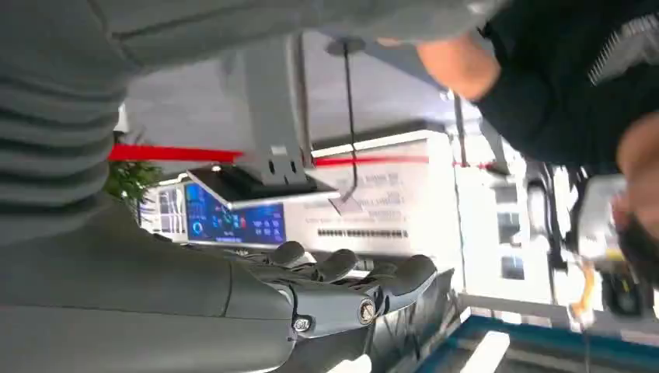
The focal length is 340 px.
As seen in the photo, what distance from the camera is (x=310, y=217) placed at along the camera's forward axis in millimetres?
5951

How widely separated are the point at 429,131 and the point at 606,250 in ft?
12.73

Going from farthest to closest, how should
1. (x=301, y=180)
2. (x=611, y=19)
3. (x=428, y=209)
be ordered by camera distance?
(x=428, y=209) > (x=301, y=180) > (x=611, y=19)

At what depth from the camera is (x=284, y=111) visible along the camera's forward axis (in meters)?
1.29

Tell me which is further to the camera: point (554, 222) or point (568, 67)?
point (554, 222)

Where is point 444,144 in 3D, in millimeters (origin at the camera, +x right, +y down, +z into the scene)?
(1732, -680, 5104)

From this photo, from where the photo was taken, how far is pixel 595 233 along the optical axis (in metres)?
1.38

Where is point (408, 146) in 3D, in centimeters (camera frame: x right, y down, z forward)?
(119.8, -64.9, 515.2)

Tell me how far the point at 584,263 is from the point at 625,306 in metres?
0.21

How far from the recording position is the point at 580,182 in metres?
1.44

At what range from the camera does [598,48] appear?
60.2 cm

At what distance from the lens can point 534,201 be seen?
1.56 meters

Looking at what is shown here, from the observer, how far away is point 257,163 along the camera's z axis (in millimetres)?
1177

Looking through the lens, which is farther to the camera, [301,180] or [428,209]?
[428,209]

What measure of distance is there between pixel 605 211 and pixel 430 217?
373.2 cm

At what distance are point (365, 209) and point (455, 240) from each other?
58.23 inches

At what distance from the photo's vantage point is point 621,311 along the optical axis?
1381mm

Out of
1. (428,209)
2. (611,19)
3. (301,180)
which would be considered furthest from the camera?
(428,209)

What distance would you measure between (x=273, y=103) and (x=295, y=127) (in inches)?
4.70

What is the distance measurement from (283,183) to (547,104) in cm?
82.5

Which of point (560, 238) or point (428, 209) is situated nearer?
point (560, 238)

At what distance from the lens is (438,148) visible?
5078 millimetres

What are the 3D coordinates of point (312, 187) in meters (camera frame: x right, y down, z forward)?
(-0.066, -0.004, 1.288)
